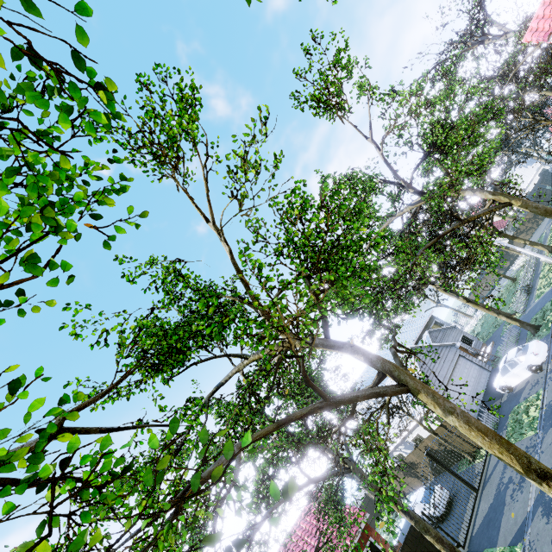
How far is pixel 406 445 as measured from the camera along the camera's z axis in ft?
86.1

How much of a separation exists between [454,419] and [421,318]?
35.8m

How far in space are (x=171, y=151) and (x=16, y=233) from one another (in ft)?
23.1

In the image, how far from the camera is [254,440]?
6582mm

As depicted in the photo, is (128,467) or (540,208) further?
(540,208)

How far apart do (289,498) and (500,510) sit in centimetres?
1777

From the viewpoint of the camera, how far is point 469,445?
730 inches

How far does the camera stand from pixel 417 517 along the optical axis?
483 inches

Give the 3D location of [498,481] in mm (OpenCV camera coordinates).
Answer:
(11505, 10656, 14297)

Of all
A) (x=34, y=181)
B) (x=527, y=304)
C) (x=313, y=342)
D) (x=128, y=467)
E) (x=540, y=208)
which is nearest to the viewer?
(x=128, y=467)

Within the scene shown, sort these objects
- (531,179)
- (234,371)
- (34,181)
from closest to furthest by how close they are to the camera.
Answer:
(34,181) → (234,371) → (531,179)

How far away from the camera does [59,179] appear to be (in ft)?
8.22

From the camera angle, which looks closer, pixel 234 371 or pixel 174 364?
pixel 174 364

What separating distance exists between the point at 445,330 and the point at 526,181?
53.4 metres

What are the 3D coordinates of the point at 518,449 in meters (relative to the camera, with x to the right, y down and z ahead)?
(4.96, 3.55, 5.64)

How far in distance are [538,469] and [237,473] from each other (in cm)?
598

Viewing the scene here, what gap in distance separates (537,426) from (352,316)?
52.0 ft

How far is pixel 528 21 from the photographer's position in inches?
864

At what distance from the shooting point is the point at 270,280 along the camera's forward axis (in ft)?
14.6

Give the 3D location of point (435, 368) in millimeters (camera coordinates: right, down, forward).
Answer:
(13269, 7690, 22891)

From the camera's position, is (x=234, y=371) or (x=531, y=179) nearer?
(x=234, y=371)

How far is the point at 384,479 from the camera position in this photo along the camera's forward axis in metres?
8.84

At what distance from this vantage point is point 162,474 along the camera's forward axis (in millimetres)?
2082
